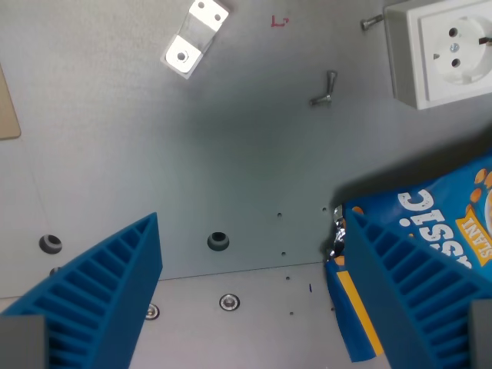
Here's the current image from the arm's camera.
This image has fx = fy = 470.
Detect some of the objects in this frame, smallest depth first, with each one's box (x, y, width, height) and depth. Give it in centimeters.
- white power socket: [384, 0, 108, 110]; 28.8 cm
- metal screw: [361, 15, 23, 16]; 31.5 cm
- blue snack bag: [344, 155, 148, 126]; 32.5 cm
- metal screw: [310, 71, 27, 35]; 32.6 cm
- tan wooden board: [0, 65, 21, 74]; 34.0 cm
- metal screw: [219, 294, 21, 17]; 40.4 cm
- metal screw: [145, 303, 15, 18]; 40.7 cm

